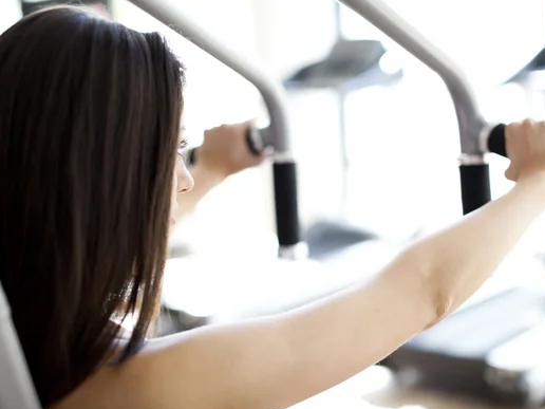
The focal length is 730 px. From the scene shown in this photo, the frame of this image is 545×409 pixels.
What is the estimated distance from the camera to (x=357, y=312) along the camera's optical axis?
0.77m

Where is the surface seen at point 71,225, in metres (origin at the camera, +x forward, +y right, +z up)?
(0.69, -0.19, -0.02)

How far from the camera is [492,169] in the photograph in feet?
6.88

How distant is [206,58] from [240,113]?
1.17 ft

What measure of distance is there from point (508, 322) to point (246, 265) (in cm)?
76

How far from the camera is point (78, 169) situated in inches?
27.0

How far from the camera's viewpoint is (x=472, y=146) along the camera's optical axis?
103 cm

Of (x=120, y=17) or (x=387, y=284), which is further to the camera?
(x=120, y=17)

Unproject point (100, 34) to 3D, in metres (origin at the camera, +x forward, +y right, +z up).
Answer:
(0.72, -0.17, 0.17)

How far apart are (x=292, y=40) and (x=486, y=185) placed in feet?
6.44

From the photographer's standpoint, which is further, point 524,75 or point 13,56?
point 524,75

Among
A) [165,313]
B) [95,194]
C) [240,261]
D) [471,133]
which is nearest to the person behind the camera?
[95,194]

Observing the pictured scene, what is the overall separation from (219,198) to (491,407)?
176 centimetres

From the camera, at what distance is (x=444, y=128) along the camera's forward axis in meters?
2.41

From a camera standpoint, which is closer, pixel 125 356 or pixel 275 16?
pixel 125 356

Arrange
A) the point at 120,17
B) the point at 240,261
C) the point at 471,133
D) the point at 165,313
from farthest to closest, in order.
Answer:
the point at 120,17
the point at 240,261
the point at 165,313
the point at 471,133

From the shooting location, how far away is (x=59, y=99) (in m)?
0.69

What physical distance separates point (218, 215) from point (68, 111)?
2259 mm

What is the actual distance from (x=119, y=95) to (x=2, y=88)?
12cm

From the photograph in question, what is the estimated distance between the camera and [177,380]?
710 millimetres

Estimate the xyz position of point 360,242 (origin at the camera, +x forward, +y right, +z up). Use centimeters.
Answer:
(242, 29, -13)

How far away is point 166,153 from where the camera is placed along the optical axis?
72cm

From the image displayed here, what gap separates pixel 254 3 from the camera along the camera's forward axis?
9.64 ft
